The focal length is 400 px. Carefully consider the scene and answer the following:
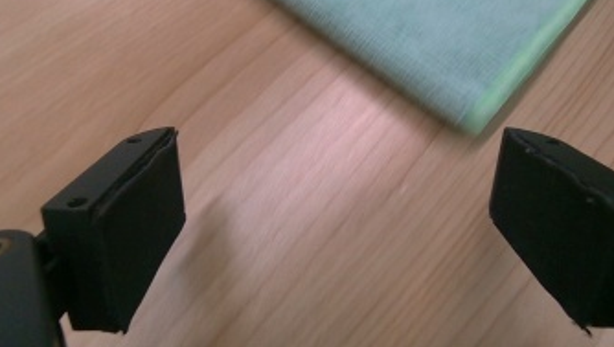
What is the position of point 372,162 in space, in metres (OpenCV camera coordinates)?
(0.020, -0.004, 0.125)

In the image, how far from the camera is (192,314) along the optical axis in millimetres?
109

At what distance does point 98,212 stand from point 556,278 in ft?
0.278

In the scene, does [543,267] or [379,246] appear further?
[379,246]

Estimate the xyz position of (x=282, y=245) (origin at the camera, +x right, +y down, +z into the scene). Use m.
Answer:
(-0.007, 0.020, 0.116)

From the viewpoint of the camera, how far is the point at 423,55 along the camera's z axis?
13.1 cm

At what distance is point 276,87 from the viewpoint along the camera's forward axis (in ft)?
0.441

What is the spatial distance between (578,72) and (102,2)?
17.6 centimetres

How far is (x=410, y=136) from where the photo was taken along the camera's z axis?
12.8 cm

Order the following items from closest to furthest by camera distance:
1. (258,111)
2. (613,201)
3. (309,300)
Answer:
(613,201), (309,300), (258,111)

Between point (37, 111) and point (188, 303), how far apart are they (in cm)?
8.2

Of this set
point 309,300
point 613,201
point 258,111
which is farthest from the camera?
point 258,111

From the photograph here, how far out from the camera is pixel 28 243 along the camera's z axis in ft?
0.220

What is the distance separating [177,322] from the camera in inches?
4.28

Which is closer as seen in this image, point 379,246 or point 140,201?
point 140,201

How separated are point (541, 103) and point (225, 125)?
4.20 inches

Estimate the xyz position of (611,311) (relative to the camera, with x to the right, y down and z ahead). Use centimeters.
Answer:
(5.2, 2.3, 6.8)

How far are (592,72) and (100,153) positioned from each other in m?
0.170

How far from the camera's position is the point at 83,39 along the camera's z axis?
141 mm

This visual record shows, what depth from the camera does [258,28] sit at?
0.143m

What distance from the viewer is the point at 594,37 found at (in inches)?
5.66

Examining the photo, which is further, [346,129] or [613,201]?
[346,129]

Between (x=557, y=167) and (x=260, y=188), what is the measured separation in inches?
3.07
